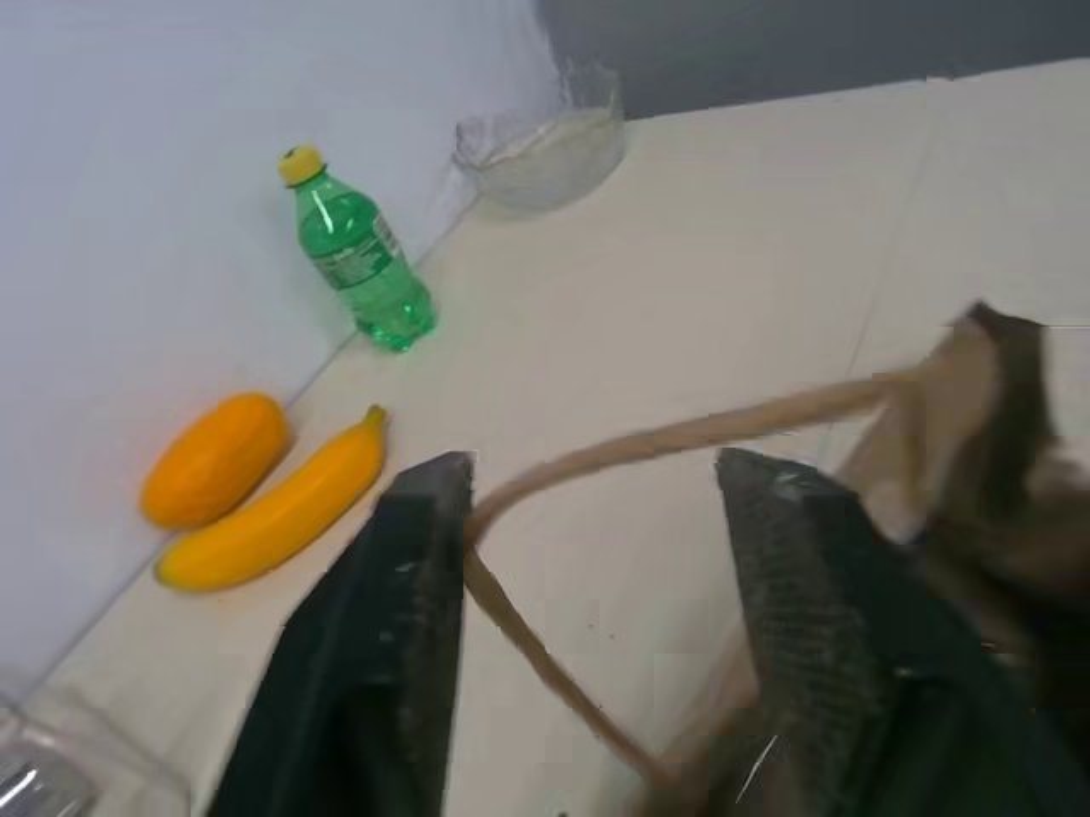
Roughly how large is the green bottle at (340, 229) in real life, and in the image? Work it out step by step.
Actual span ≈ 16.0 cm
Edge pixels: (287, 153), (417, 338)
Apparent span = sqrt((417 - 287)^2 + (338 - 153)^2) = 226 px
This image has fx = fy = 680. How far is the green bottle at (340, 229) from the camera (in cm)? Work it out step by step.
Distance from the camera = focal length * actual span / apparent span = 680 * 16.0 / 226 = 48.1 cm
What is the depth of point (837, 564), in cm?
6.8
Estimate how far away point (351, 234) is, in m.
0.465
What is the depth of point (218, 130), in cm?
48.5
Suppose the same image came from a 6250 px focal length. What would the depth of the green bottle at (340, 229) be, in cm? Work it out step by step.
Distance from the camera = focal length * actual span / apparent span = 6250 * 16.0 / 226 = 442.5 cm
